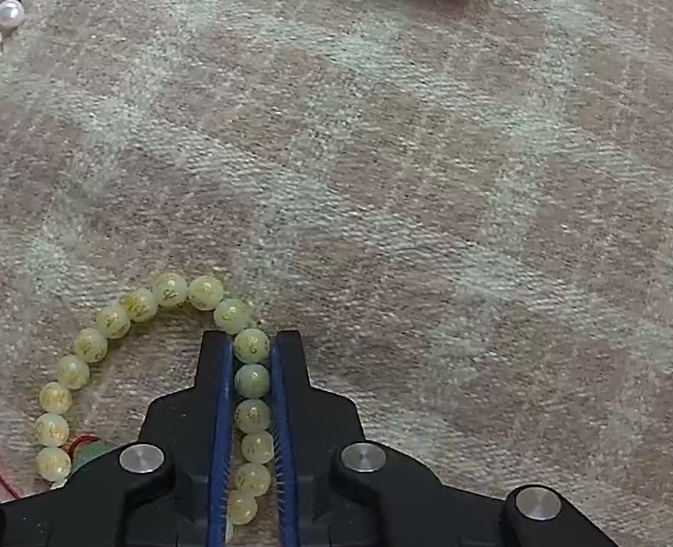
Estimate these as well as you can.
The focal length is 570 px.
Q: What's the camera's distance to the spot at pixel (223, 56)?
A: 13.3 centimetres
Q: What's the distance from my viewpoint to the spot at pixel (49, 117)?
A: 12.7 centimetres
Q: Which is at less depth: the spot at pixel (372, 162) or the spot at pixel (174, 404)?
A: the spot at pixel (174, 404)
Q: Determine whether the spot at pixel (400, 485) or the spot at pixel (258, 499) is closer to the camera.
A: the spot at pixel (400, 485)
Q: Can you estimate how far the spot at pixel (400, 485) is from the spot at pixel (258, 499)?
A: 5.2 centimetres
